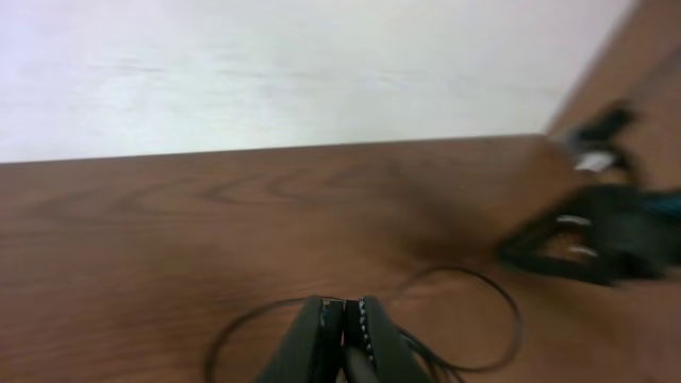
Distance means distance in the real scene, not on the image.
How much distance lies between the spot at pixel (598,230) and the spot at pixel (228,248), point to point? Use a full sentence. The Euclidean distance from the spot at pixel (598,230) to the spot at pixel (228,248) measures 0.394 m.
Estimate how far the spot at pixel (415,49) lies from the spot at pixel (173,39) in the physical scene. Use a full sentence. Between the spot at pixel (173,39) and the spot at pixel (415,49), the distance is 0.390 m.
does the camera sit more than 0.27 m from the spot at pixel (173,39)
Answer yes or no. Yes
what is distance of the spot at pixel (433,86) to the camera
Use a full sentence. Seen from the camera, the spot at pixel (433,86) lies at a depth of 0.687 m.
How far is the spot at pixel (521,38) to the spot at pixel (433,86)? Use a full sentence. The spot at pixel (433,86) lies at a distance from the spot at pixel (521,38) of about 0.211 m.
Is the spot at pixel (9,278) nearer to the camera than the spot at pixel (521,38), or the other way round? Use a full sentence. Of the spot at pixel (521,38) and the spot at pixel (9,278), the one in front from the camera's view is the spot at pixel (9,278).
Tell me the distance from the viewpoint to the spot at pixel (228,248). Use a full sentence. The camera is separated from the spot at pixel (228,248) by 0.451 m.
Where along the depth axis is the spot at pixel (415,49), counting from the camera? Use a full sentence. Along the camera's viewing axis, the spot at pixel (415,49) is 0.611 m out.
